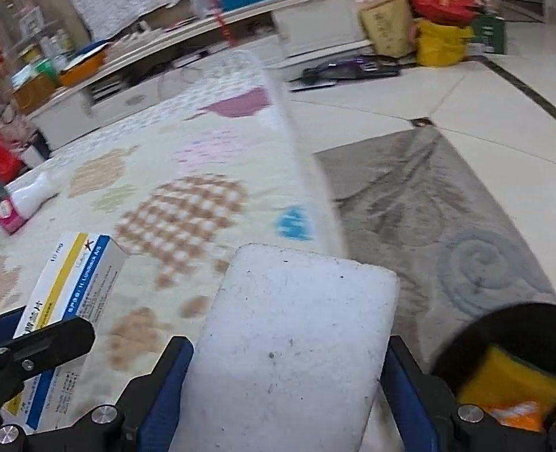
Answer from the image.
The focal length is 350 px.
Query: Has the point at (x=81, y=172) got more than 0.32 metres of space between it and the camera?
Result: Yes.
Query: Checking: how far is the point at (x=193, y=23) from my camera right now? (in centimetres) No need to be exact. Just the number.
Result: 153
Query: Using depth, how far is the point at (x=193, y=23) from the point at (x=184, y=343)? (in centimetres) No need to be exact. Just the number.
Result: 181
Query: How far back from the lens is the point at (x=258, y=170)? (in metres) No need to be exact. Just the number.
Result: 0.31
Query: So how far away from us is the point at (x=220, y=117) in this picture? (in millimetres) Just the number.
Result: 432
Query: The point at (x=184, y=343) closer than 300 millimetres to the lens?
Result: Yes.
